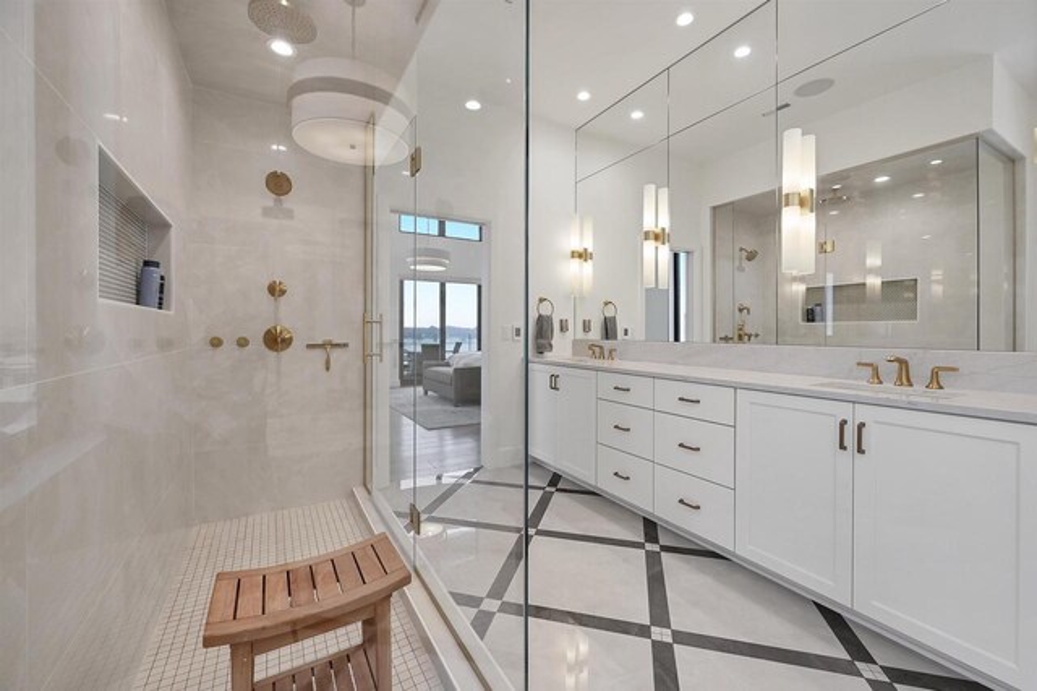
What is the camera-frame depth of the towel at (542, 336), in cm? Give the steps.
Edges: (545, 313), (542, 354)
True size parallel to the image plane ≈ 34.2 cm
Apparent size = √((545 - 542)² + (354 - 313)²) = 41 px
Focal length ≈ 400 px
Distance from the camera = focal length × true size / apparent size = 400 × 34.2 / 41 = 333.7 cm
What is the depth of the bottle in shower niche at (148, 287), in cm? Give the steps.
Edges: (151, 259), (149, 307)
True size parallel to the image plane ≈ 18.2 cm
Apparent size = √((151 - 149)² + (307 - 259)²) = 48 px
Distance from the camera = focal length × true size / apparent size = 400 × 18.2 / 48 = 151.7 cm
